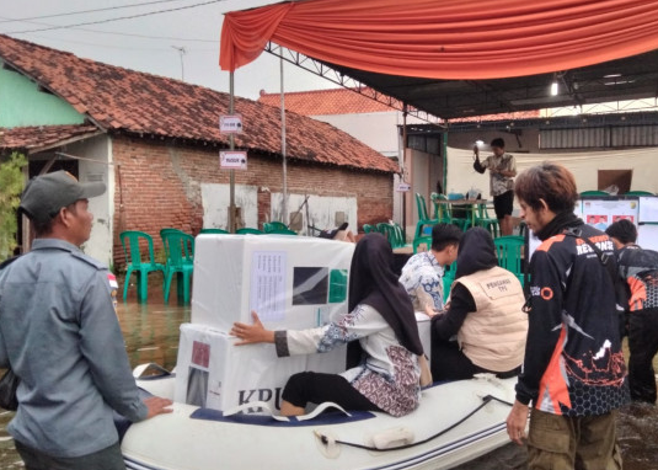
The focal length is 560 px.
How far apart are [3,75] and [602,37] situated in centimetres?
1251

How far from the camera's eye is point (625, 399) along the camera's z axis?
227 cm

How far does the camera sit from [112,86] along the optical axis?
13.3 m

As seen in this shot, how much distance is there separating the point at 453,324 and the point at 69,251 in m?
2.18

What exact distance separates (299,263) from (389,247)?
480 mm

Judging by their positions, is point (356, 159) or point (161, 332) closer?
point (161, 332)

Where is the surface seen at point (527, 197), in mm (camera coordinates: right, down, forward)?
(831, -157, 2311)

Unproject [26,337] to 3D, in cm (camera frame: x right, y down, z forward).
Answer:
(-106, 36, 209)

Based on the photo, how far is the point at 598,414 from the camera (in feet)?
7.16

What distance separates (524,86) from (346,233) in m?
8.24

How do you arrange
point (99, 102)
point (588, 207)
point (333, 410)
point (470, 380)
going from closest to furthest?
point (333, 410) < point (470, 380) < point (588, 207) < point (99, 102)

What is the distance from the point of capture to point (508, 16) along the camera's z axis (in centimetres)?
426

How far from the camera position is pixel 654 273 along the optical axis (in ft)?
12.1

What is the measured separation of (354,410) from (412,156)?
639 inches

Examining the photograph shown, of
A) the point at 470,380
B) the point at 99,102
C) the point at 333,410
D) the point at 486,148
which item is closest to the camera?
the point at 333,410

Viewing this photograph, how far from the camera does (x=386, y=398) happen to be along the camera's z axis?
2.95m

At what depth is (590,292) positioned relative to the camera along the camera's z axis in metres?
2.15

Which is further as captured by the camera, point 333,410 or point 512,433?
point 333,410

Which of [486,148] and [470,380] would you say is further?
[486,148]

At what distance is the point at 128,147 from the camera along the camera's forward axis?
1151 cm

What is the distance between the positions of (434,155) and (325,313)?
1735cm

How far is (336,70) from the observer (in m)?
9.13

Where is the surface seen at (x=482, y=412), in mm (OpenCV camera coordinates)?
(918, 1055, 3364)
